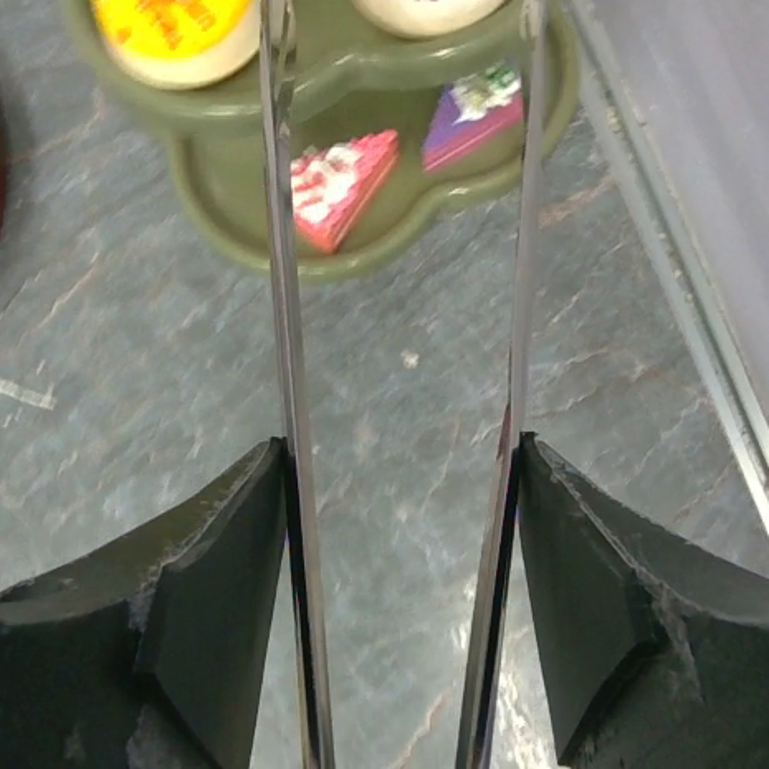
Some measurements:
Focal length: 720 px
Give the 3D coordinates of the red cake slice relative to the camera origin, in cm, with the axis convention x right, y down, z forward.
(-3.6, -10.1, 37.7)
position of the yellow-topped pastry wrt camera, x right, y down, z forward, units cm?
(-8.7, -13.5, 26.2)
